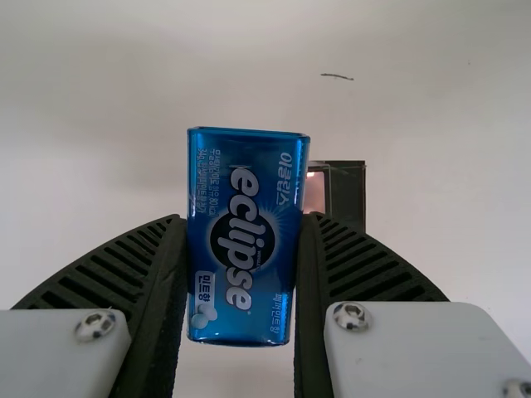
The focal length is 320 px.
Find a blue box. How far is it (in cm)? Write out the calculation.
Position in the image: (246, 173)
Edges: (235, 345), (249, 130)
Span in the image = √((249 - 235)² + (345 - 130)²) = 215 px
True span ≈ 7.6 cm
Depth = focal length · true span / span in the image = 320 · 7.6 / 215 = 11.3 cm
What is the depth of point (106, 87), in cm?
19.6
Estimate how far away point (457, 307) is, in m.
0.07
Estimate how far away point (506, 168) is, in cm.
23.9
